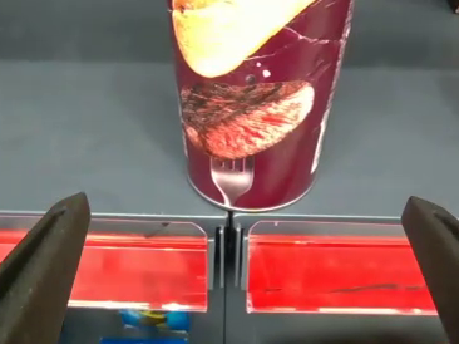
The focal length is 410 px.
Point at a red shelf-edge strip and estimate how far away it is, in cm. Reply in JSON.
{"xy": [315, 273], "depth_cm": 19.1}
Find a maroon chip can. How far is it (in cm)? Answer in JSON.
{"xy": [260, 43], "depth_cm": 13.3}
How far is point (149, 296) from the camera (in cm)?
20.3
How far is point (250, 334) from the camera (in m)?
0.58
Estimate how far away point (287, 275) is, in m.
0.19
